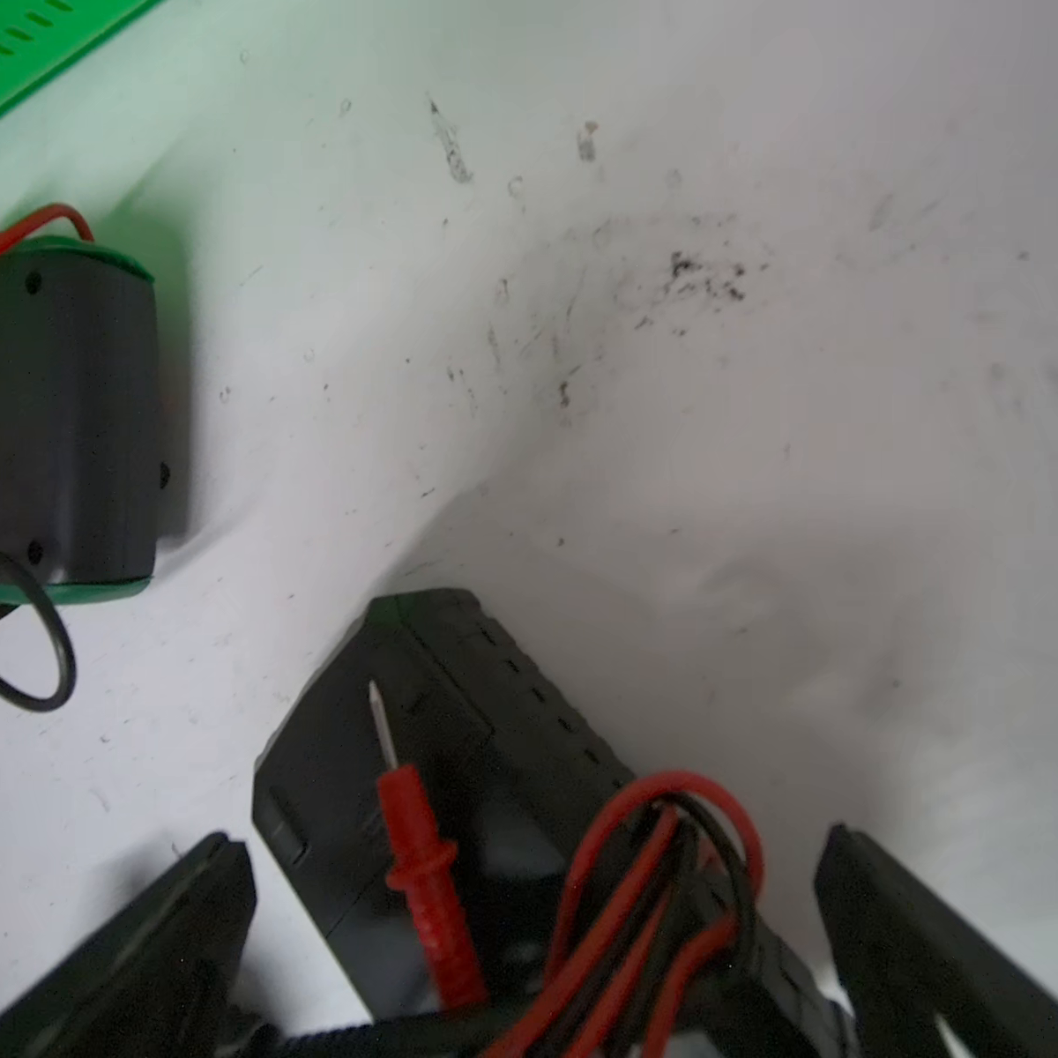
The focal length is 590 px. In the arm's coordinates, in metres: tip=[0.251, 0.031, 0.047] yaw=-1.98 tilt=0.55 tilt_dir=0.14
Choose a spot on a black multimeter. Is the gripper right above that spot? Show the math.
Black multimeter: pixel (412, 732)
Where the gripper would land: (532, 862)
Gap right in the picture ≈ -0.022 m
Gap up in the picture ≈ 0.016 m
Picture right, in the arm's axes = (cos(yaw), sin(yaw)) = (cos(-1.98), sin(-1.98)) = (-0.398, -0.917)
Picture up, in the arm's axes = (-sin(yaw), cos(yaw)) = (0.917, -0.398)
Move = gap right × picture right + gap up × picture up = -0.022 × (-0.398, -0.917) + 0.016 × (0.917, -0.398) = (0.023, 0.014) m
New position = tip + move = (0.251, 0.031) + (0.023, 0.014) = (0.274, 0.045) m
Length of the move = √(0.023² + 0.014²) = 0.027 m
Lined up (within 0.02 m)? 0.027 ≥ 0.02, so no
